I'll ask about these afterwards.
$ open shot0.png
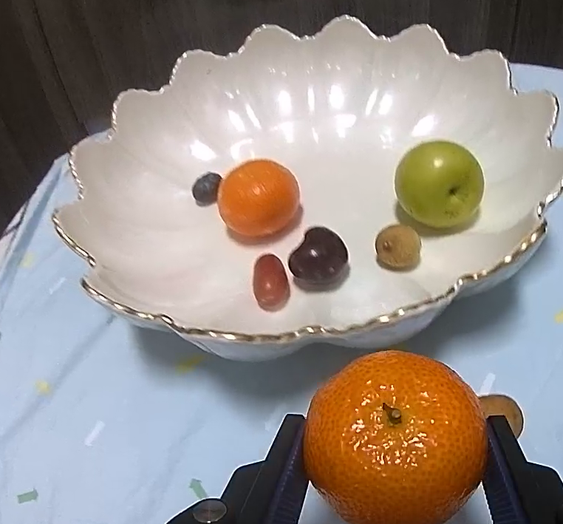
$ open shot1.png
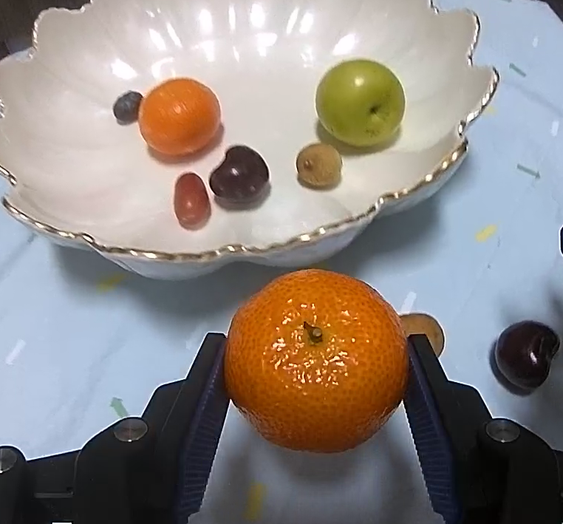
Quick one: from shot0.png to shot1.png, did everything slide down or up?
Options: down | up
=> up
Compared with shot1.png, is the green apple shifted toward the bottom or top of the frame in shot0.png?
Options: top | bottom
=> bottom
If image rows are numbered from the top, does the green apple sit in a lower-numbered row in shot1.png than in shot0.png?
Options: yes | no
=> yes
